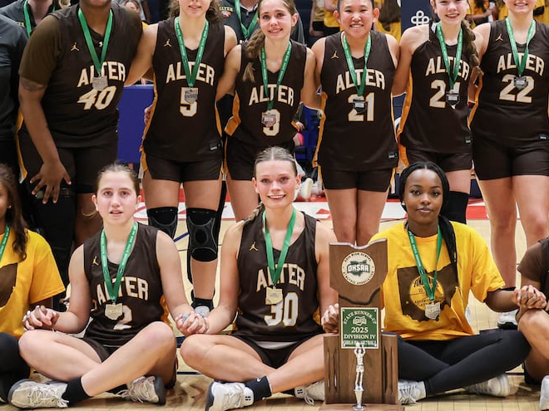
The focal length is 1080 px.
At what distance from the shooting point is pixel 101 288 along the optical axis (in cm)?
418

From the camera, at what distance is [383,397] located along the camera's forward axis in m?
3.75

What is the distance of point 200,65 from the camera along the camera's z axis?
471 centimetres

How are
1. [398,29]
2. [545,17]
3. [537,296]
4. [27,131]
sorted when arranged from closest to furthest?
1. [537,296]
2. [27,131]
3. [398,29]
4. [545,17]

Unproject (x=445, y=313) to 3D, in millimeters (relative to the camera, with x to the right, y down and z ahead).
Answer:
(649, 413, 4081)

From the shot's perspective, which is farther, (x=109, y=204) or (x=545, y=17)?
(x=545, y=17)

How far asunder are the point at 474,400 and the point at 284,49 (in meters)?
1.79

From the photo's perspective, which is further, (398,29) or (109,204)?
(398,29)

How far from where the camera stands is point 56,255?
4807mm

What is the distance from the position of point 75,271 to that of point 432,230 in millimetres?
1359

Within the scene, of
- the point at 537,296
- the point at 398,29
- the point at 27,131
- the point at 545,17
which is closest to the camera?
the point at 537,296

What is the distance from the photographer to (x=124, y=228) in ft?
13.9

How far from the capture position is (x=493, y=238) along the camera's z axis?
499cm

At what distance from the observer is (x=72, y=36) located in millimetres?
4618

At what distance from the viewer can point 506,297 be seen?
12.9ft

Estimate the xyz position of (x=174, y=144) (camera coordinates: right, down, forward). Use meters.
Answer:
(-0.43, -0.26, 4.77)

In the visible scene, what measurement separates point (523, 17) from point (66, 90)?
6.59ft

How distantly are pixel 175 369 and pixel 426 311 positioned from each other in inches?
39.0

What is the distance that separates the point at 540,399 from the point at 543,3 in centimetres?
290

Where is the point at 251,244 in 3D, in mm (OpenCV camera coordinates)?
(-84, 147, 4114)

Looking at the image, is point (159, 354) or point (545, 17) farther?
point (545, 17)

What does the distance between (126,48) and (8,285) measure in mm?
1139

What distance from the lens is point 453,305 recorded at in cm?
406
